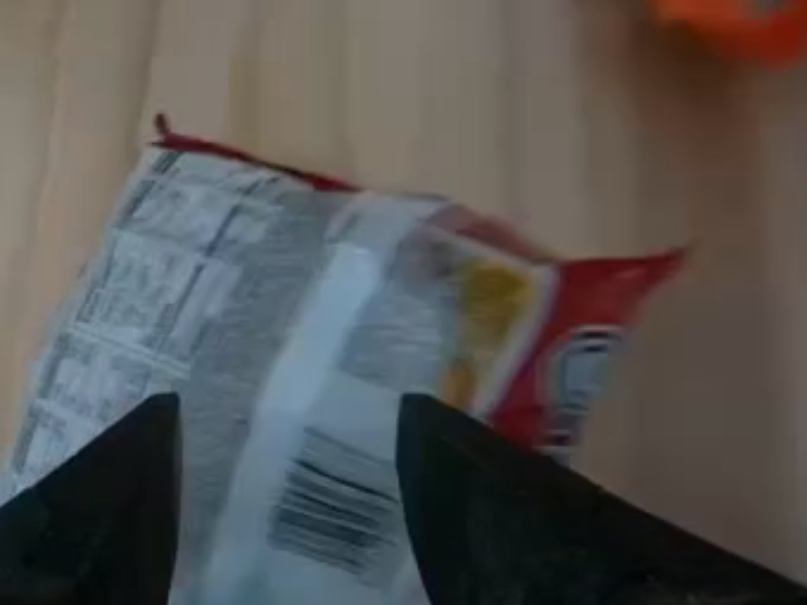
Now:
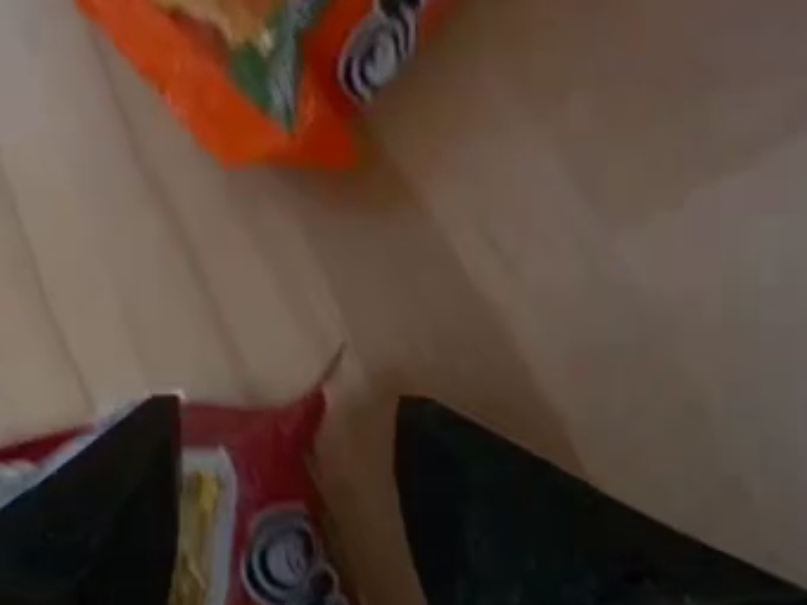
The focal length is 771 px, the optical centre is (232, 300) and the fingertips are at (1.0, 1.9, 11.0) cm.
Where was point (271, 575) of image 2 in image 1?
[567, 376]
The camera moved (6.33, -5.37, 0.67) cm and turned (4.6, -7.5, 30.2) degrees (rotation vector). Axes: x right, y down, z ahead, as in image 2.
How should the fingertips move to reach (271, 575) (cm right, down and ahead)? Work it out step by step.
Match in image 1: (567, 376)
Lens distortion: small
Corrected for the turn = (567, 376) rotated by (-4.6, 7.5, -30.2) degrees = (700, 224)
Parallax in x = 700 − 271 = 429 px
Pixels from centre = 700 − 232 = 468 px
Depth = (focal length × move right − pixels from centre × move ahead) / parallax = (771 × 6.33 − 468 × 0.67) / 429 = (4880.43 − 313.56) / 429 = 4566.87 / 429 = 10.6 cm
Right of the camera = (x − centre x) × depth / focal length = (271 − 232) × 10.6 / 771 = 0.5 cm
Down from the camera = (y − centre y) × depth / focal length = (575 − 300) × 10.6 / 771 = 3.8 cm
Offset = (right, down, depth) − fingertips = (0.5, 3.8, 10.6) − (1.0, 1.9, 11.0) = (-0.5, 1.9, -0.4) cm
Between the fingers? maybe
